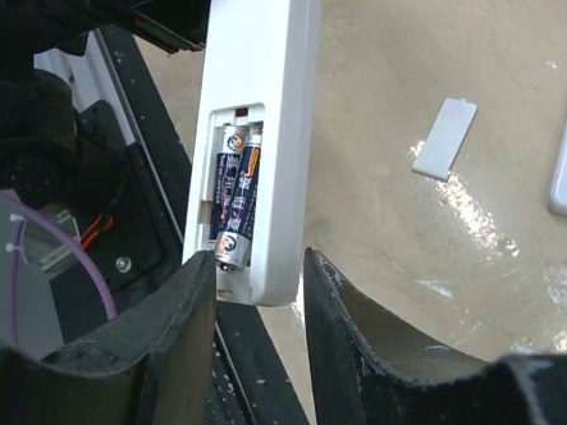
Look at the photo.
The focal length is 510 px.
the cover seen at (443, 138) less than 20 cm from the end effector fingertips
No.
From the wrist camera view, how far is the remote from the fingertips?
6.4 cm.
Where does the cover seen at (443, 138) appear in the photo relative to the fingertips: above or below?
Above.
